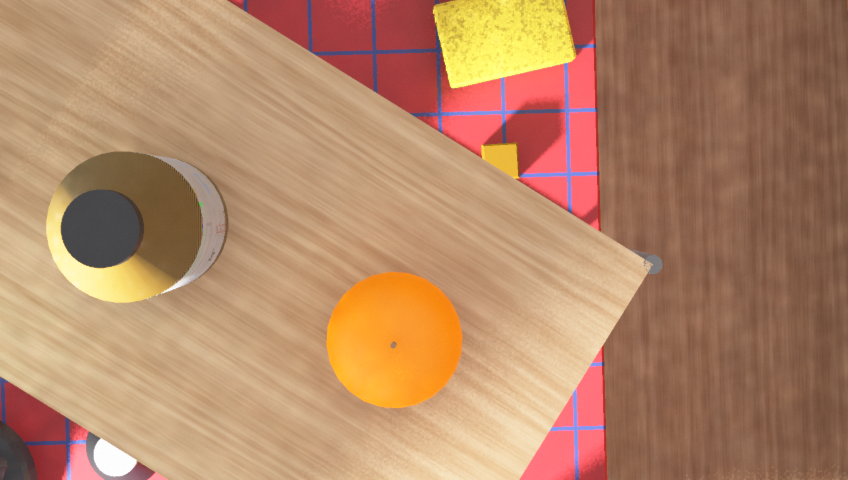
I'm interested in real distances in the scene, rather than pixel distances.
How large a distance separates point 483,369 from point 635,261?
8.8 cm

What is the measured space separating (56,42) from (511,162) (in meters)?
0.63

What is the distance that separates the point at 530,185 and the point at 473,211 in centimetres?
60.7

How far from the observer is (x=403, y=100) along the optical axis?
1.57 m

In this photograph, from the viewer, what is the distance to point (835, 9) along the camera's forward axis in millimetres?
2357

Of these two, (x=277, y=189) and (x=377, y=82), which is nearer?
(x=277, y=189)

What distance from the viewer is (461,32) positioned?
153.3 centimetres

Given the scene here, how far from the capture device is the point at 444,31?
5.029 ft

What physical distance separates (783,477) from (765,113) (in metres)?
0.42

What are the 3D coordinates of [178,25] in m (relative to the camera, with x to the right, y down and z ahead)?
(-0.115, -0.101, 0.965)

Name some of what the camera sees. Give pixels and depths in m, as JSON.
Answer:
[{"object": "bottle", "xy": [135, 225], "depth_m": 0.779}]

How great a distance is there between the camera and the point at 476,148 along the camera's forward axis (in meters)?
1.57

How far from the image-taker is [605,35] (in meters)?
2.36

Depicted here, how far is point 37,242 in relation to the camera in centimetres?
96.7

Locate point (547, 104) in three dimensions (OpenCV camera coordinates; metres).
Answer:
(0.094, -0.104, 1.569)

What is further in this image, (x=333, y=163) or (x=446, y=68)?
(x=446, y=68)

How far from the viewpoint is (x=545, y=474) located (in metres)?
1.57

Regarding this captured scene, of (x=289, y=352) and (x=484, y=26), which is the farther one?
(x=484, y=26)
